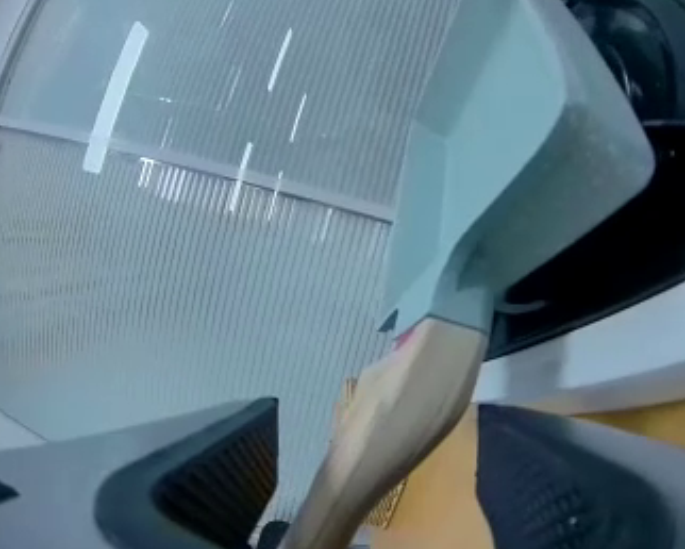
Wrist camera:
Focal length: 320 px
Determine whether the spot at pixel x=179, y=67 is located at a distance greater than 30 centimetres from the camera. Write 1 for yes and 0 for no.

1

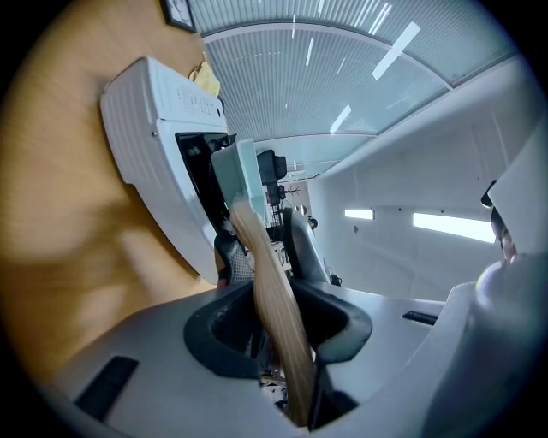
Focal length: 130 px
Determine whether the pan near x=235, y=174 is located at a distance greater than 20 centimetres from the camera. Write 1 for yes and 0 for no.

0

